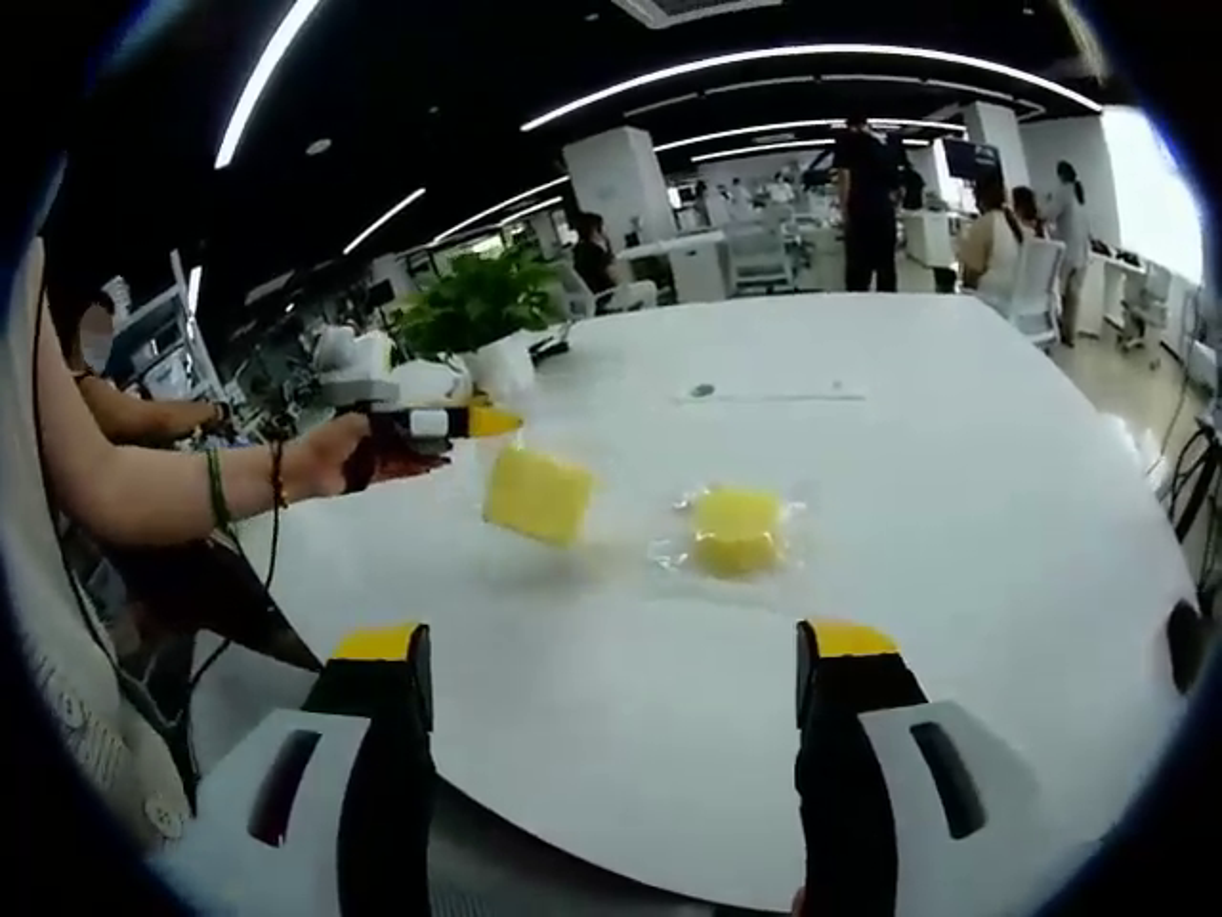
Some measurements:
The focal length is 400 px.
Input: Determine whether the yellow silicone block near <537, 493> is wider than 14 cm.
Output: Nope.
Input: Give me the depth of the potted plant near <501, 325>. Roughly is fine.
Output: Its depth is about 77 cm.
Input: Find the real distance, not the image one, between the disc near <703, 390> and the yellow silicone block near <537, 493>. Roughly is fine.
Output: About 37 cm.
